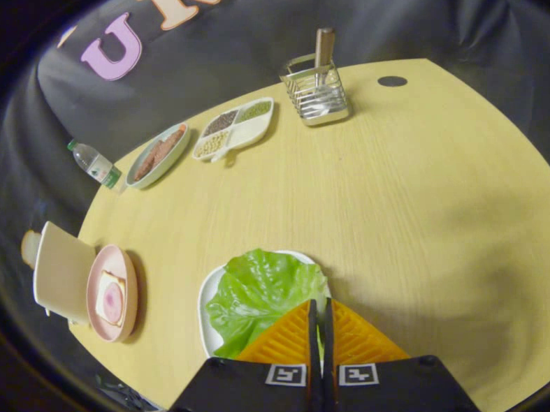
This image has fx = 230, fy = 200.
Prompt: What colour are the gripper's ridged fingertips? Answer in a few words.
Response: Bright orange-yellow

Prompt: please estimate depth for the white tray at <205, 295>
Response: 22.5 cm.

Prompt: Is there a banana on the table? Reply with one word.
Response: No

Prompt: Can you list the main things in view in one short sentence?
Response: There is a leafy green on a white plate, a divided dish of grains or beans, an oval dish of brownish food, a plastic bottle, a pink bowl, a wire basket and a gripper on or around a wooden table.

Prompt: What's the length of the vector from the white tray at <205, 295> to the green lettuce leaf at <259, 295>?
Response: 8.5 cm.

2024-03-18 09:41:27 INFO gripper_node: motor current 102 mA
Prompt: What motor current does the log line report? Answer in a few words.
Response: 102 mA

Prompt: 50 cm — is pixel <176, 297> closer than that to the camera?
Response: Yes.

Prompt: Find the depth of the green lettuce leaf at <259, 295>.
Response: 17.5 cm.

